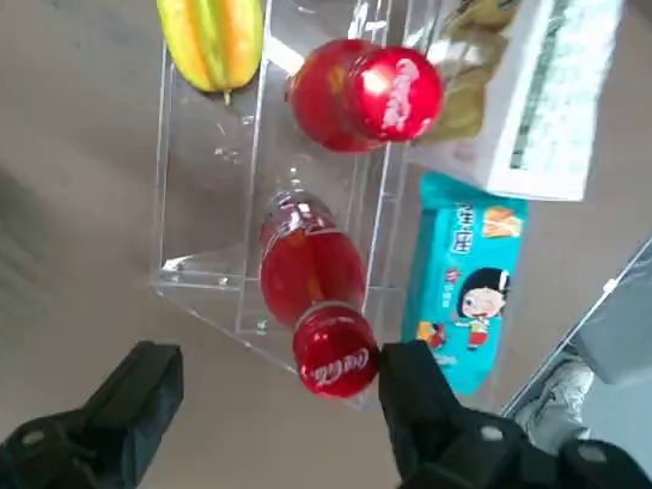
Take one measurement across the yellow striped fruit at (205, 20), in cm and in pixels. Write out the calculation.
True span ~ 7.1 cm
Endpoints: (164, 34), (260, 2)
Span in the image = sqrt((260 - 164)**2 + (34 - 2)**2) = 101 px
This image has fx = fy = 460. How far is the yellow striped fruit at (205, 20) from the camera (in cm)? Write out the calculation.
Distance from the camera = focal length * true span / span in the image = 460 * 7.1 / 101 = 32.3 cm
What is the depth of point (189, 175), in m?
0.389
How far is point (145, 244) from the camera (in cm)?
39.7
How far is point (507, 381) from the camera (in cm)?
46.9
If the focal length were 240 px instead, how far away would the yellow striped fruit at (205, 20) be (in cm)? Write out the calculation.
Distance from the camera = focal length * true span / span in the image = 240 * 7.1 / 101 = 16.9 cm
